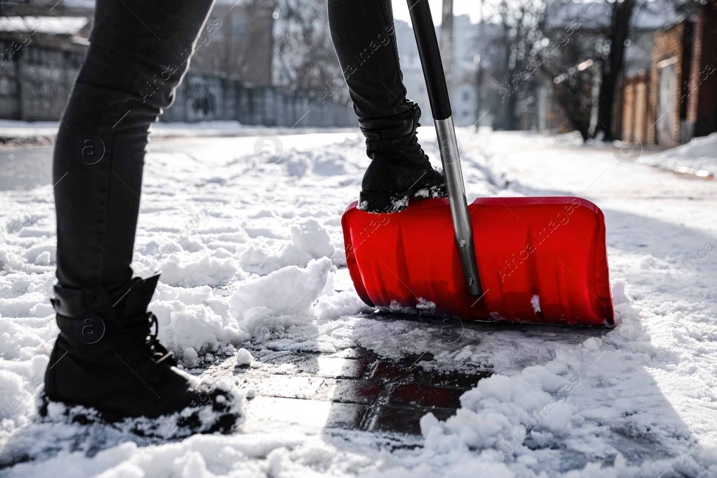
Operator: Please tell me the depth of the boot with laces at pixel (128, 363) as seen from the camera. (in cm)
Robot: approx. 119.4 cm
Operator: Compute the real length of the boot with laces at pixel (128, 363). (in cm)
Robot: approx. 29.0 cm
